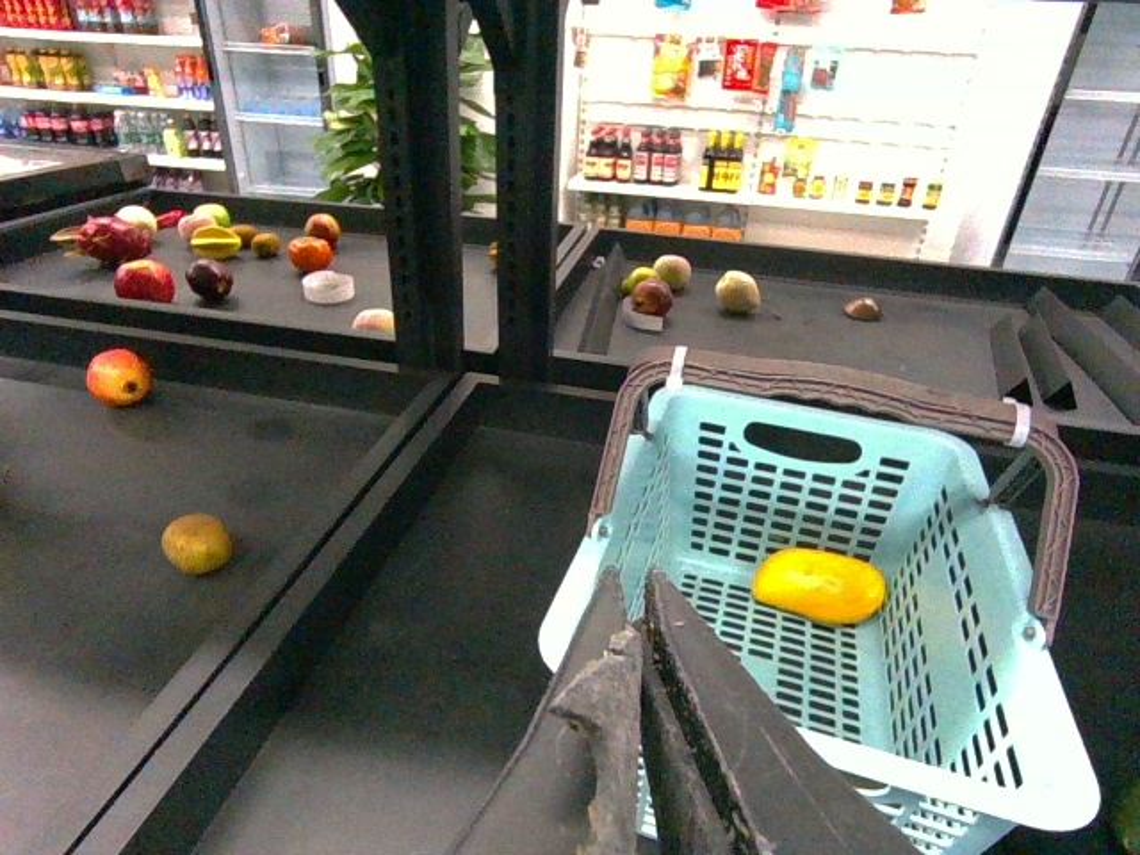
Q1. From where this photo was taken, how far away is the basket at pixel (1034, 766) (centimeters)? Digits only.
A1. 37

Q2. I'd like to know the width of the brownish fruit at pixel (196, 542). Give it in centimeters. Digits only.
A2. 7

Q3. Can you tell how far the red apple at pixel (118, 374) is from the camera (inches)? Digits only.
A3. 38

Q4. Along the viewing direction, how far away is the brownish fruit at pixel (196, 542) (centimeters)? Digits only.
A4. 68

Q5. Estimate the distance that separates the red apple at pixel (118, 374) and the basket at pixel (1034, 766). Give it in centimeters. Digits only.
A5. 107

